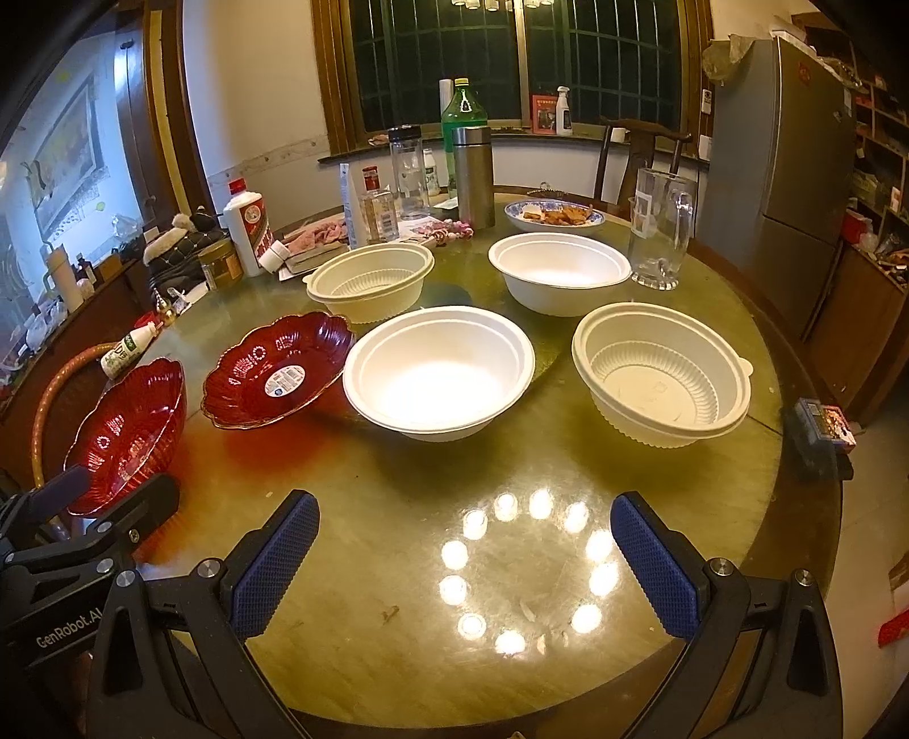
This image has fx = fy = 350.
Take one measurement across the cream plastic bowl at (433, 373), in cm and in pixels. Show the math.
Real size ≈ 12.9 cm
Edges: (343, 388), (534, 360)
Apparent size = √((534 − 343)² + (388 − 360)²) = 193 px
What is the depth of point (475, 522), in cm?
23.3
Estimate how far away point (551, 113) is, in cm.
119.6
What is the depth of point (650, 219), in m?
0.340
